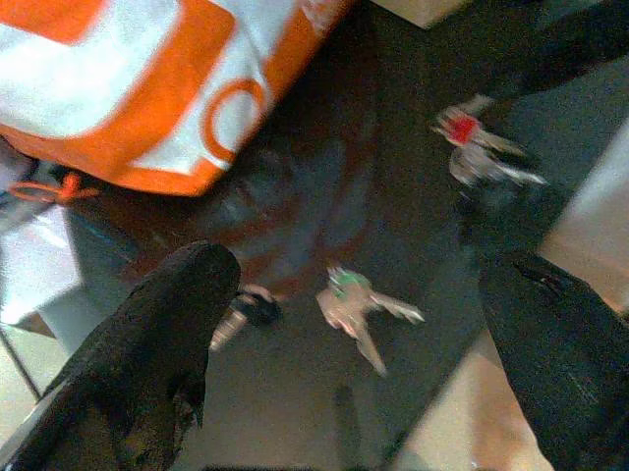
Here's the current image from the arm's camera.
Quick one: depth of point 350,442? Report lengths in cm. In this image, the depth of point 350,442 is roughly 20.9 cm.
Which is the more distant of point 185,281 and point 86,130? Seen from the camera, of point 185,281 and point 86,130 the further one is point 86,130.
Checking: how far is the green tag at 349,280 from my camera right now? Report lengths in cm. From the look of it, the green tag at 349,280 is 24.5 cm from the camera.
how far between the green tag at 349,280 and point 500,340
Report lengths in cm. A straight line from the green tag at 349,280 to point 500,340 would be 15.8 cm long.
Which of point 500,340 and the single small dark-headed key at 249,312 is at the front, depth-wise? The nearer to the camera, of point 500,340 and the single small dark-headed key at 249,312, is point 500,340.
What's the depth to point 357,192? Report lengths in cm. The picture puts point 357,192 at a depth of 28.0 cm.
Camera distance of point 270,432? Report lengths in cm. Point 270,432 appears at a camera distance of 21.8 cm.
